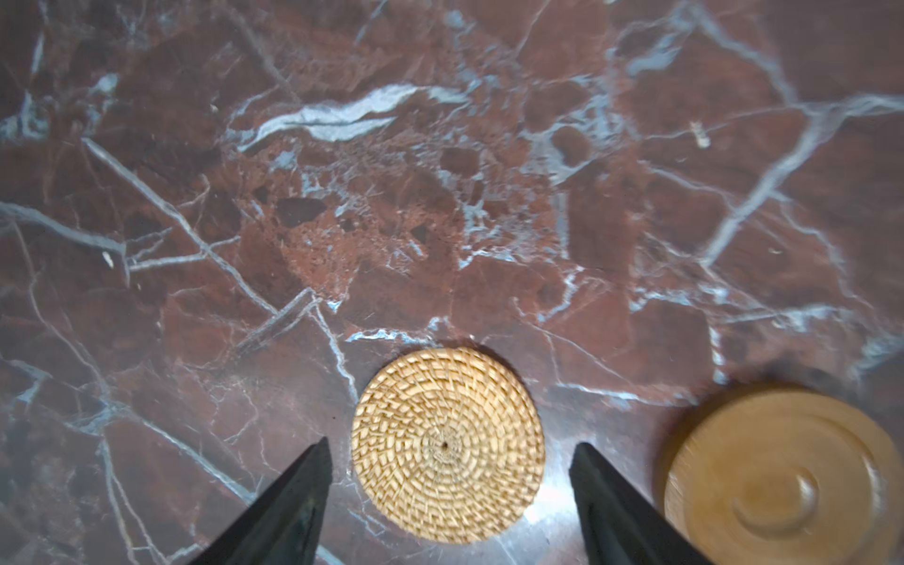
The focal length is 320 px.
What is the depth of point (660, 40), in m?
0.147
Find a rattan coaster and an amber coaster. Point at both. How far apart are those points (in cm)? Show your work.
Rattan coaster: at (447, 432), depth ≈ 17.3 cm
Amber coaster: at (786, 483), depth ≈ 15.5 cm
Difference in the image plane ≈ 16.6 cm
Depth difference = 17.3 − 15.5 = 1.8 cm
Total distance = √(difference in the image plane² + depth difference²) = √(16.6² + 1.8²) = 16.7 cm
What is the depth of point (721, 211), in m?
0.152
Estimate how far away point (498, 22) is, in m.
0.152
